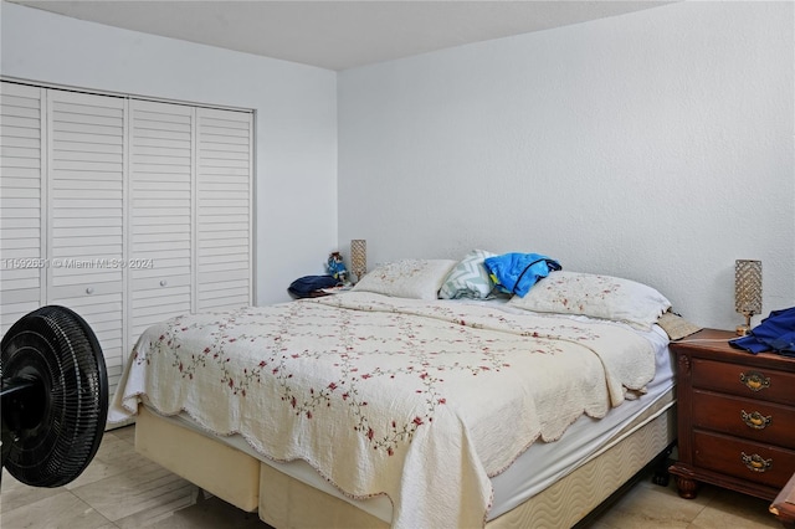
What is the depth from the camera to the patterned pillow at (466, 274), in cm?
343.0
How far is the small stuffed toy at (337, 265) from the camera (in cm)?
462.9
